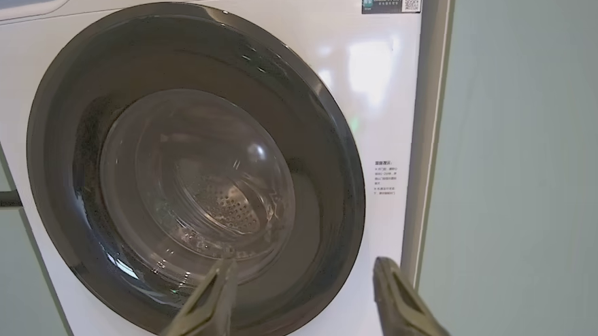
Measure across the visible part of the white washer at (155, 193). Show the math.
Real size ≈ 60.6 cm
Edges: (20, 193), (405, 193)
Size in the image = 405 - 20 = 385 px
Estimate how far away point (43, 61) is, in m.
0.452
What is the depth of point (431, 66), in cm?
42.9
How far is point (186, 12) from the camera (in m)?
0.398
